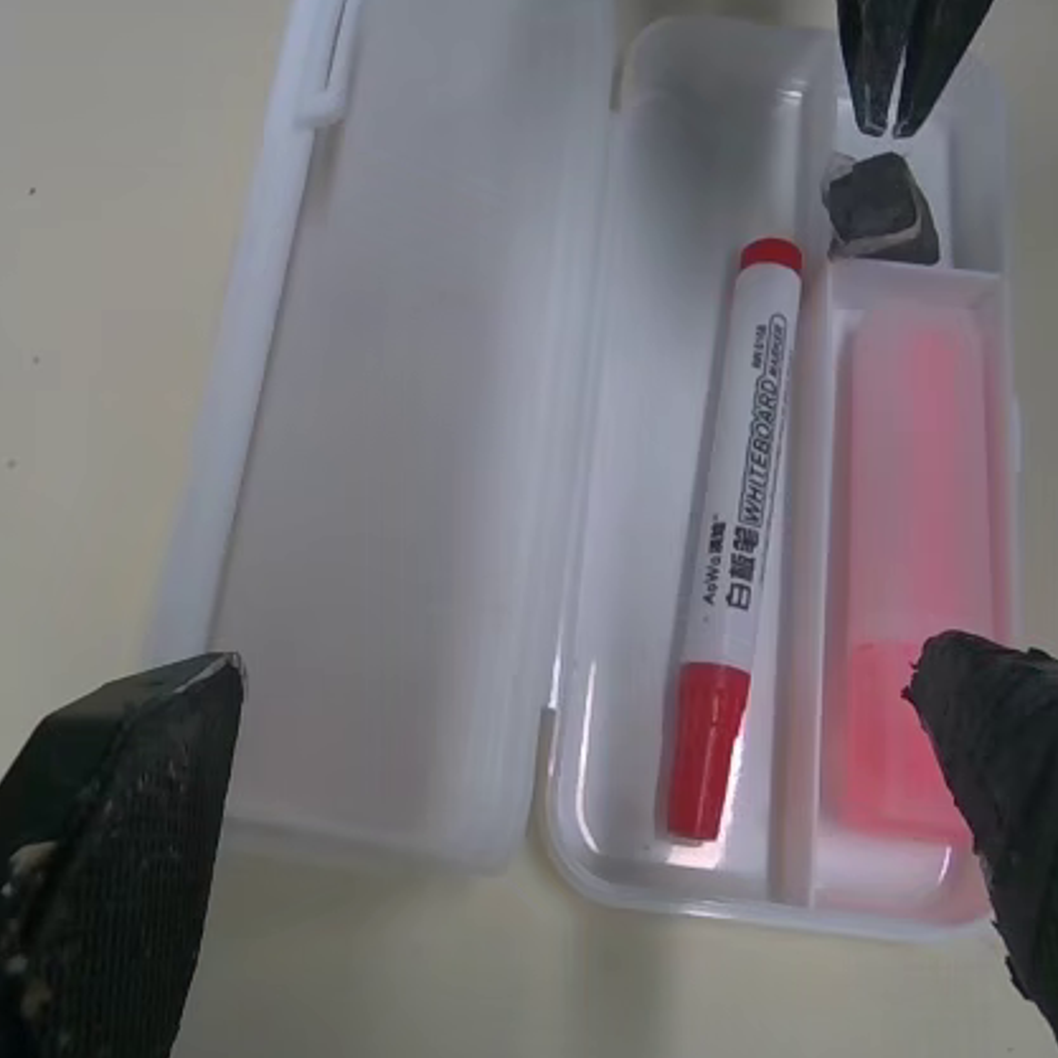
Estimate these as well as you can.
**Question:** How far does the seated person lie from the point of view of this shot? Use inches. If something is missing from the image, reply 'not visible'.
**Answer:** not visible

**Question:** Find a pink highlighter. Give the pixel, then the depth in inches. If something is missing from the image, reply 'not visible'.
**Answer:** [924, 569], 7.7 inches

